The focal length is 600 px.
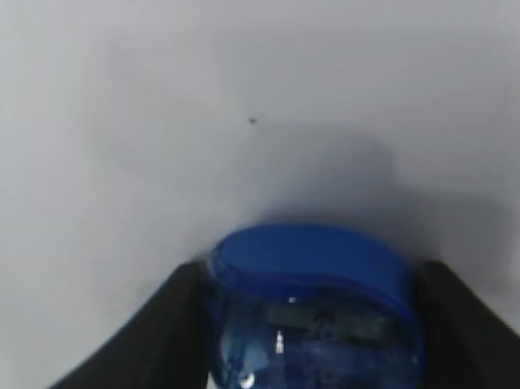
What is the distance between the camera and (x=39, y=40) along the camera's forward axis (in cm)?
10.4

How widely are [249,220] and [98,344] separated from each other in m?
0.048

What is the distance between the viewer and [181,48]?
0.332 feet

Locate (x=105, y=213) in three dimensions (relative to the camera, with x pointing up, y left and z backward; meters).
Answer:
(-0.004, 0.030, -0.120)

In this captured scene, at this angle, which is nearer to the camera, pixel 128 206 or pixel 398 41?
pixel 398 41

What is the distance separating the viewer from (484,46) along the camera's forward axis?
3.73 inches

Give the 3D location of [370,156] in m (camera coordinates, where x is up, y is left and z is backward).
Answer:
(0.007, -0.020, -0.107)

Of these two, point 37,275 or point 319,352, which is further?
point 37,275

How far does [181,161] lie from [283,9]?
0.112 feet

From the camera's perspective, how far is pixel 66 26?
102 mm

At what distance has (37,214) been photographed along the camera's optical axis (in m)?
0.122

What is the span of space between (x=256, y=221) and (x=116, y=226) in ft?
0.091

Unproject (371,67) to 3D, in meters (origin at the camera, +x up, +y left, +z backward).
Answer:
(0.021, -0.019, -0.099)

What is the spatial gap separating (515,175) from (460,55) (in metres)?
0.026

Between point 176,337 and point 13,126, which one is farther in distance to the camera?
point 13,126

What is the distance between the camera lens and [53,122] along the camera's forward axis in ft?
0.365

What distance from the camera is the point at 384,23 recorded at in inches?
3.74

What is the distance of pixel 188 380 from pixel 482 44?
72 millimetres

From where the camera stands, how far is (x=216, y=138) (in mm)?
109

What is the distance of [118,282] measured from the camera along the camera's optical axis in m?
0.128
